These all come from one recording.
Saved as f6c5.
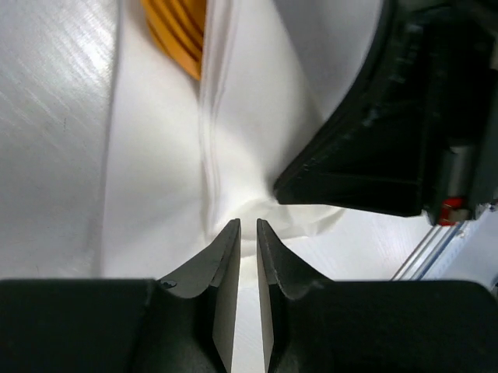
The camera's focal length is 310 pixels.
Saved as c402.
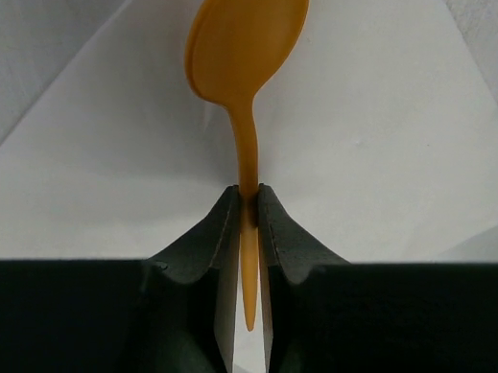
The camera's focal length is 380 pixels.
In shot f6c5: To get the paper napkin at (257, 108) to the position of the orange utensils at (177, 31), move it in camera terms 3.6 cm left, 2.1 cm up and 4.4 cm back.
